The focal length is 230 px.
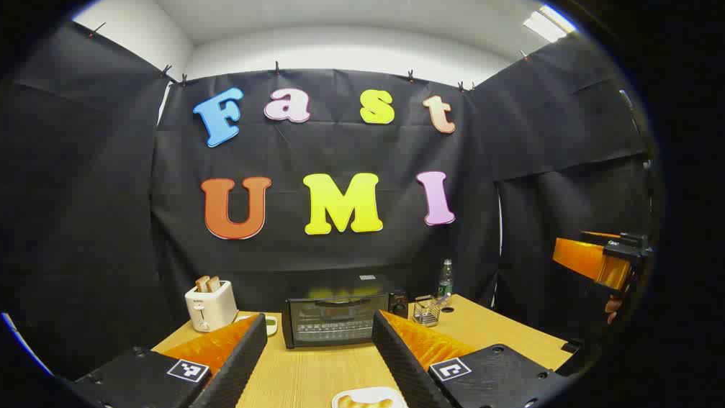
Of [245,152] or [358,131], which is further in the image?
[358,131]

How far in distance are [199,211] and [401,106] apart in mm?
1091

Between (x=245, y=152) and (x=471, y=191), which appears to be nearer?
(x=245, y=152)

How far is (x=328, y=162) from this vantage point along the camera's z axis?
95.1 centimetres

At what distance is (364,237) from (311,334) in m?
0.516

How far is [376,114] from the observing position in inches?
40.83

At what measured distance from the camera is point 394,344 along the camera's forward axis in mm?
94

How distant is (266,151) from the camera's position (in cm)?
89.4

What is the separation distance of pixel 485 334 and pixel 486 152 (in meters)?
0.951

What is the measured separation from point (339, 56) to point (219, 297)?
55.49 inches

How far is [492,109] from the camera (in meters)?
1.029

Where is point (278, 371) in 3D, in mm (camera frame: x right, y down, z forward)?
(-171, 441, 368)

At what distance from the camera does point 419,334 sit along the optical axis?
0.099 meters

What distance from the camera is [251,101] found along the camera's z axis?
90.5 cm

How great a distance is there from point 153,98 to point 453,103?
1511 millimetres

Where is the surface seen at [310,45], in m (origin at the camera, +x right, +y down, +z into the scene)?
(-0.243, -1.076, 1.029)

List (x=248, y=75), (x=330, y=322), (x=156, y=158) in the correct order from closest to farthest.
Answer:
(x=330, y=322) < (x=156, y=158) < (x=248, y=75)

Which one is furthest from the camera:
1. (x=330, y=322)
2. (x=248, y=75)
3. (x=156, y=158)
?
(x=248, y=75)

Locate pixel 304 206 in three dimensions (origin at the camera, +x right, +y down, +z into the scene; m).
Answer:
(-0.230, 0.009, 0.899)

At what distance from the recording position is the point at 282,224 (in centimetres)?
86.4

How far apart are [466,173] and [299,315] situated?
1.015 m

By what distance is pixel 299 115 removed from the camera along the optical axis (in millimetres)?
950
